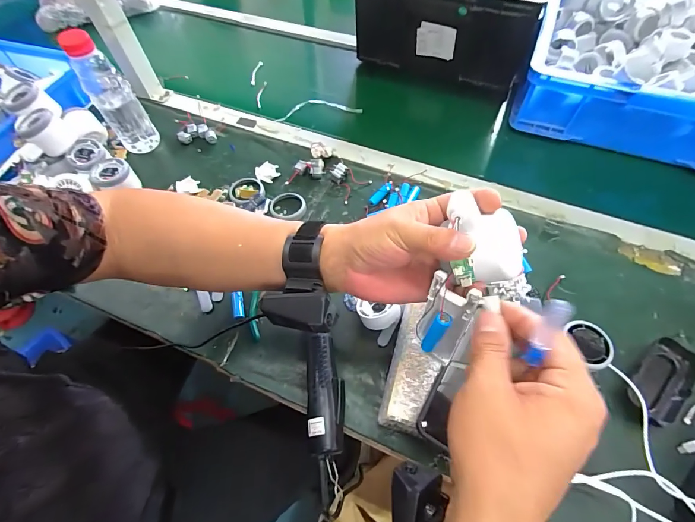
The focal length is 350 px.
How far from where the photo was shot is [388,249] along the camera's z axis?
0.281 metres

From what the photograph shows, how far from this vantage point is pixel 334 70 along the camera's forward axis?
83.6 centimetres

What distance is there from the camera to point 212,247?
12.86 inches

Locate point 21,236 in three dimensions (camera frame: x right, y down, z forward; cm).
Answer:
(-24.2, -1.8, 26.1)

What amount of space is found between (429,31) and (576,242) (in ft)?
1.582

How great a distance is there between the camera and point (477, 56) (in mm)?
685

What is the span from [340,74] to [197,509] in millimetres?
872

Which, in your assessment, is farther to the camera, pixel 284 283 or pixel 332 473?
pixel 332 473

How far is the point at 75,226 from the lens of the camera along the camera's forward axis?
0.970ft

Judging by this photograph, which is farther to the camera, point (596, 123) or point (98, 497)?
point (596, 123)

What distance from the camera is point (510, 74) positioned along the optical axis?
2.239ft

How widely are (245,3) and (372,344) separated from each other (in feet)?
4.145

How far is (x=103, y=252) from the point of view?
0.324m

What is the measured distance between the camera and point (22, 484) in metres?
0.226

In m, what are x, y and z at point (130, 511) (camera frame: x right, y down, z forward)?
(-0.209, 0.242, 0.339)

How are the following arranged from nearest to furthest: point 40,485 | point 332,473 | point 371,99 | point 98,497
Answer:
point 40,485
point 98,497
point 332,473
point 371,99

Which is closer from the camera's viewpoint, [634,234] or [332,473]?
[332,473]

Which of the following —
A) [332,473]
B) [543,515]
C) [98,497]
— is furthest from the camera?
[332,473]

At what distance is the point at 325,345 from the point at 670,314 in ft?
1.550

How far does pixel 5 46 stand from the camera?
71.3cm

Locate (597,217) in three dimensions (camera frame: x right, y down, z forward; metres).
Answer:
(0.390, -0.067, 0.547)

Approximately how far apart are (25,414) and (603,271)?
66.7cm

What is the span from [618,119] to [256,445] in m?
0.794
